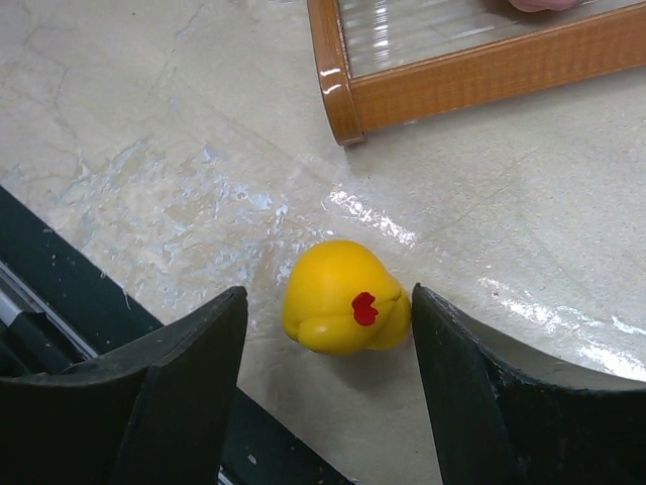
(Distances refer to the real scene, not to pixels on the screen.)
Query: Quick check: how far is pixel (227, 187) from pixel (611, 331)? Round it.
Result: About 17 cm apart.
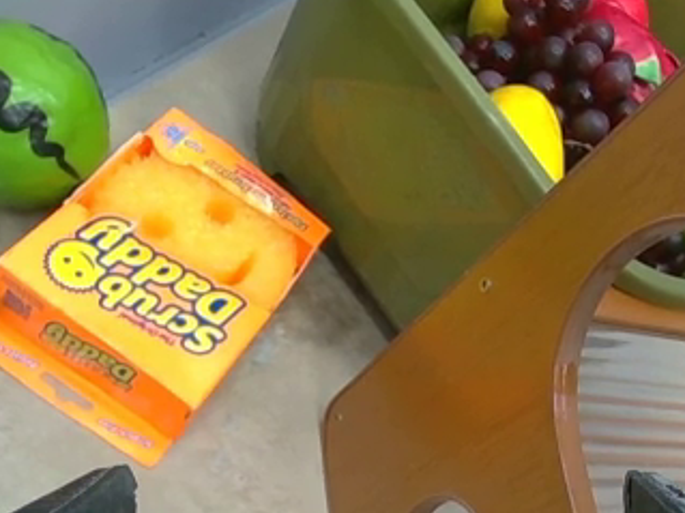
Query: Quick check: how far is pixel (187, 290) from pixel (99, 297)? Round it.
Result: About 4 cm apart.
